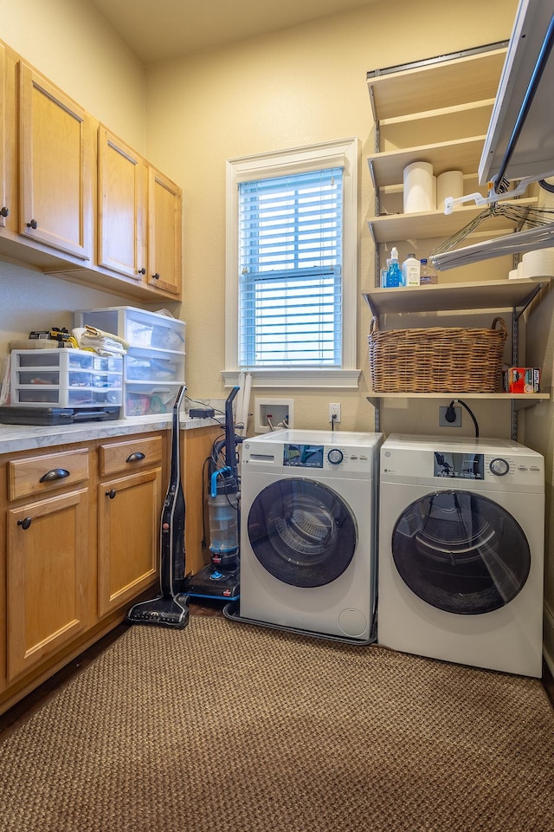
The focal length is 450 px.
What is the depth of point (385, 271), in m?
2.188
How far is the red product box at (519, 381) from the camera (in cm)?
189.5
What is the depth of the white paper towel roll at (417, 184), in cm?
216.0
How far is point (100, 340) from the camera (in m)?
2.076
